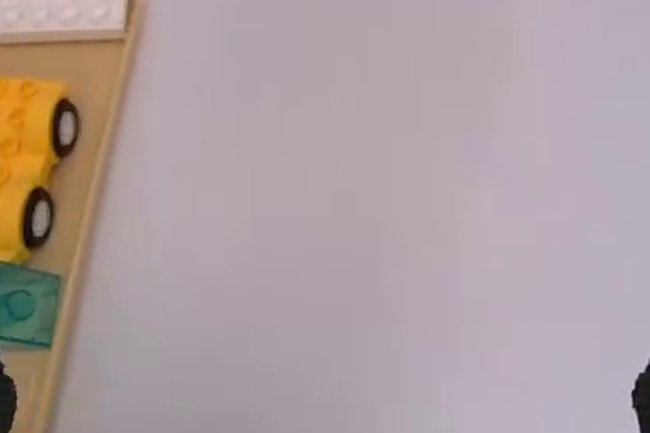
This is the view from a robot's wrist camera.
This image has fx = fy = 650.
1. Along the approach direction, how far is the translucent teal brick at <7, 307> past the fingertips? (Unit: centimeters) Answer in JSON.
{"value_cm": 14.4}
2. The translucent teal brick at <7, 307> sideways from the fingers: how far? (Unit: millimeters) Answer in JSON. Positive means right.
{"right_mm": -131}
